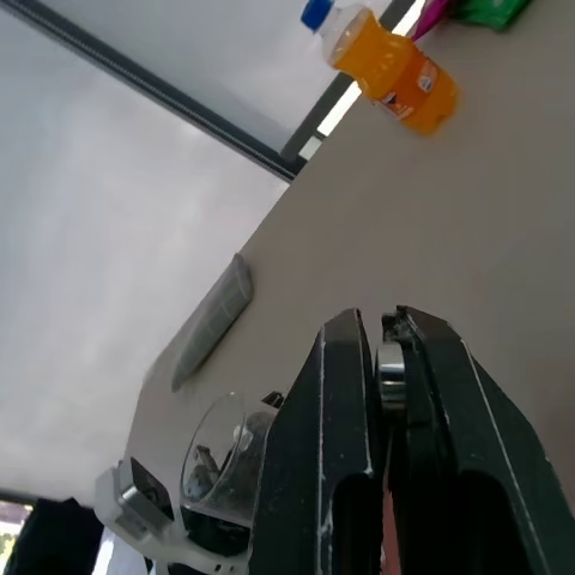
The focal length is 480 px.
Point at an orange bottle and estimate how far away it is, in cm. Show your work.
Location: (397, 77)
Edge pixels: (358, 82), (398, 36)
Span in the image = √((398 - 358)² + (82 - 36)²) = 61 px
True span ≈ 5.2 cm
Depth = focal length × true span / span in the image = 480 × 5.2 / 61 = 40.9 cm
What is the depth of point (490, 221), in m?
0.347
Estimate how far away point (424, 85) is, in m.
0.433
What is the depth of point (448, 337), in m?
0.079
